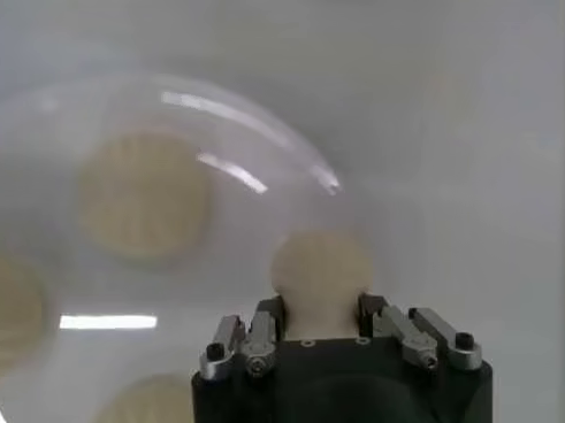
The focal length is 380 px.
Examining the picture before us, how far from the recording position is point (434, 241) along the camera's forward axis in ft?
1.111

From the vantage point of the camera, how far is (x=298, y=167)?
30.0cm

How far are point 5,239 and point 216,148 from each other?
15.0 centimetres

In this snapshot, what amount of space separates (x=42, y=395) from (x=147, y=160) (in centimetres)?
17.0

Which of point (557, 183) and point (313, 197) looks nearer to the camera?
point (313, 197)

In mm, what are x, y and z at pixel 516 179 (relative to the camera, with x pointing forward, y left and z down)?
(364, -232, -32)

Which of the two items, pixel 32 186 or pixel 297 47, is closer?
pixel 32 186

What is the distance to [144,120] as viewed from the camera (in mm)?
276

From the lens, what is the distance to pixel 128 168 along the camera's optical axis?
269mm

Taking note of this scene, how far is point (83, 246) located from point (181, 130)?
10.5 centimetres

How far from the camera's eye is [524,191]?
36.4 cm

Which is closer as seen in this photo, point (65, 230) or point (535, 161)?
point (65, 230)

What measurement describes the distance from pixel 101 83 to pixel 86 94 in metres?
0.013

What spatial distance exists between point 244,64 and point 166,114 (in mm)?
79

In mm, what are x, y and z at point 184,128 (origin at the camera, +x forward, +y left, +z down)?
(281, 71, -61)

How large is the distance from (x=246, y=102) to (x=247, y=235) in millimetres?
106

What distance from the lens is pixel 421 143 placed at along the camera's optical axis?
13.55 inches

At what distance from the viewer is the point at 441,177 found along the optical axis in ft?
1.134

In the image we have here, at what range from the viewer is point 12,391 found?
0.817 ft

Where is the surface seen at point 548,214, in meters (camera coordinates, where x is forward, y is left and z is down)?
(0.367, -0.269, 0.003)

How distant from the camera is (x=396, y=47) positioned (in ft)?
1.138
